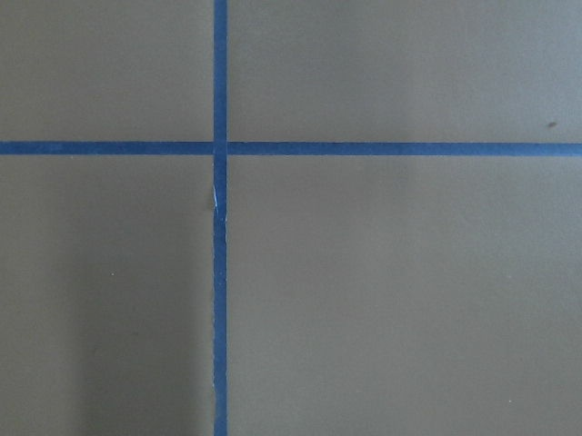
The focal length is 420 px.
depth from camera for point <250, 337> I'd estimate 0.318 m.
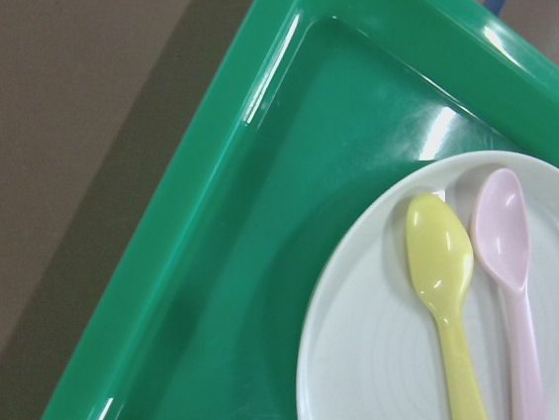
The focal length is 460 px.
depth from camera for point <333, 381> I'd estimate 0.189 m.
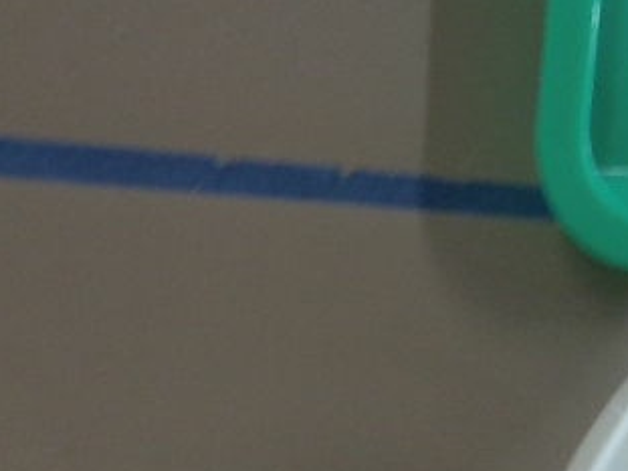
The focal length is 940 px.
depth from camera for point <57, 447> I'd estimate 0.254 m.
